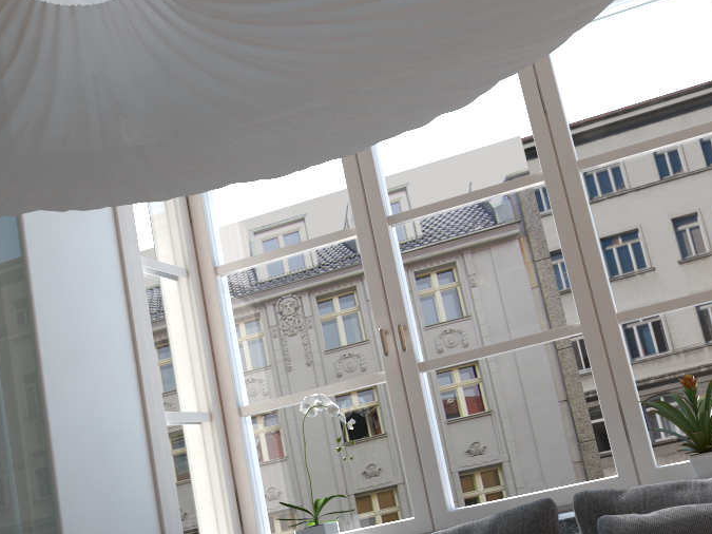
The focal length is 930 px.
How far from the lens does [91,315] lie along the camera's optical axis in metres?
2.83

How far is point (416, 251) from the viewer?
62.5 m

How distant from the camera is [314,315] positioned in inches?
2548

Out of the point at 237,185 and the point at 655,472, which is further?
the point at 237,185

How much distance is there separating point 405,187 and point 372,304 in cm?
6002

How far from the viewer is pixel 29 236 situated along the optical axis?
2661 millimetres

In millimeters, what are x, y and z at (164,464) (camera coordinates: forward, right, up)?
(2948, -596, -617)

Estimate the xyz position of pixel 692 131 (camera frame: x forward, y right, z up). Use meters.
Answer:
(2.97, 1.09, 0.44)

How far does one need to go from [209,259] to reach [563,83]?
85.9 ft

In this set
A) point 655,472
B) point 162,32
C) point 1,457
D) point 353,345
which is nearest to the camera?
point 162,32

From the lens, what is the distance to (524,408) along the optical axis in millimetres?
58473

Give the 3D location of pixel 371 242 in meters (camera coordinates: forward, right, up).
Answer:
(3.30, 0.06, 0.09)

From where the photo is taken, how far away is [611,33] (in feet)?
89.5

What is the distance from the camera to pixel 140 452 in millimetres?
2872

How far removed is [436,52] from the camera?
3.41ft

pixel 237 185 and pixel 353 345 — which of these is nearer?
pixel 237 185

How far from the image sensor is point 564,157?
3096 millimetres

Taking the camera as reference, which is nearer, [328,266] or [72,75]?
[72,75]

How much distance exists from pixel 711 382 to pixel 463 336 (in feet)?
192

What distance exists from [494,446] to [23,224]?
58.3 metres

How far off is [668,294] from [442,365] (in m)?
55.9

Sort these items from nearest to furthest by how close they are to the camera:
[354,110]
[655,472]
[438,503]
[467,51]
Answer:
[467,51]
[354,110]
[655,472]
[438,503]

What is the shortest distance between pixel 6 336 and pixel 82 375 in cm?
30
